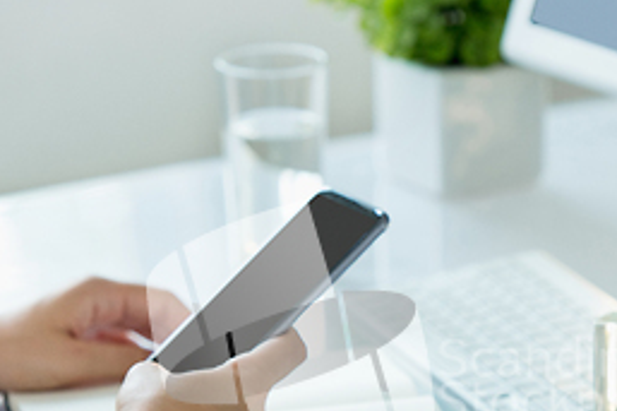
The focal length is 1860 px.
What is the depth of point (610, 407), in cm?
92.9
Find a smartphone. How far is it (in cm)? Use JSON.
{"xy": [274, 284], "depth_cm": 94.9}
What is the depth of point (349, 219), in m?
0.948
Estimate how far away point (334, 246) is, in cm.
94.5
